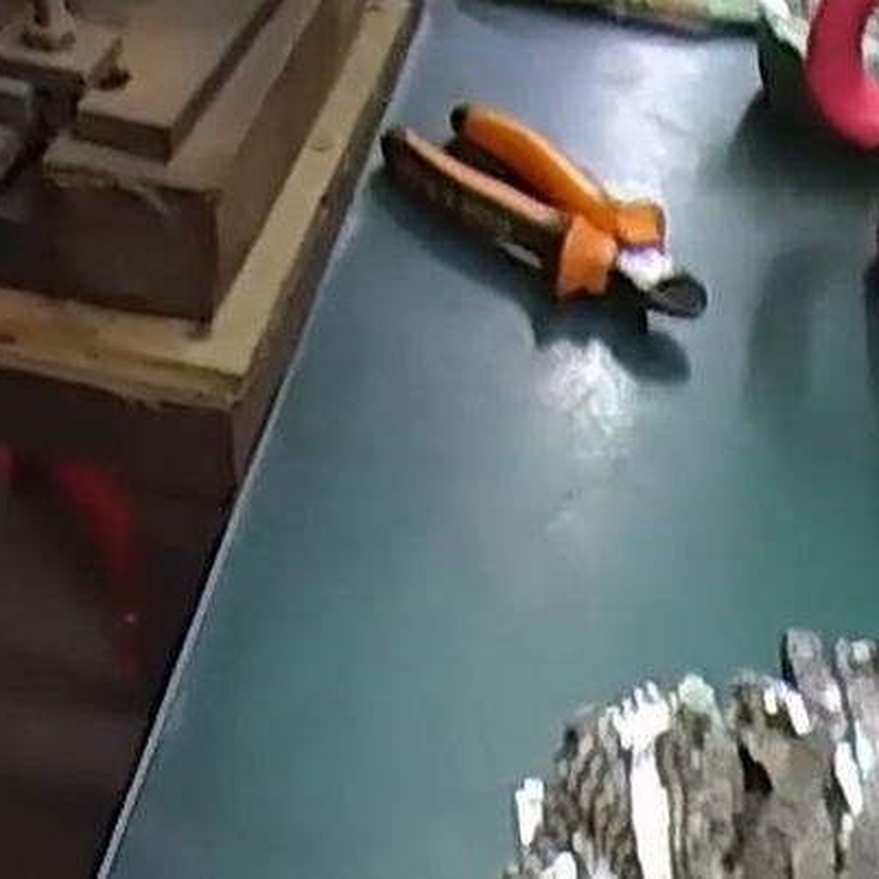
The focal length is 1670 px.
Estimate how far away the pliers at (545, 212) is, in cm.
64.1
